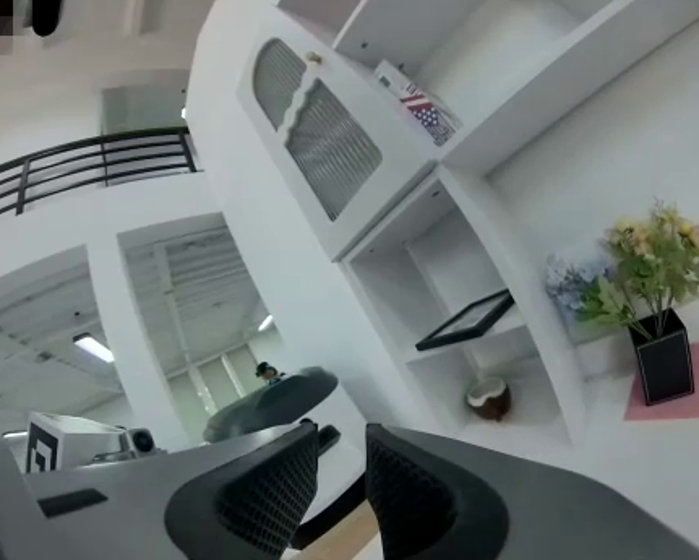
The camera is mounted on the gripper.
(1) Roughly how far is the point at (248,471) from the point at (227,393) in the actual scene? Tell me briefly.
Solution: About 7418 millimeters apart.
(2) Is the point at (552,359) nearer than 200 millimeters to the camera or not? Write 1 for yes and 0 for no.
Solution: 0
(3) how much further is the point at (221,245) than the point at (346,232) from the cam
Tell me briefly.
Solution: 2024 millimeters farther.
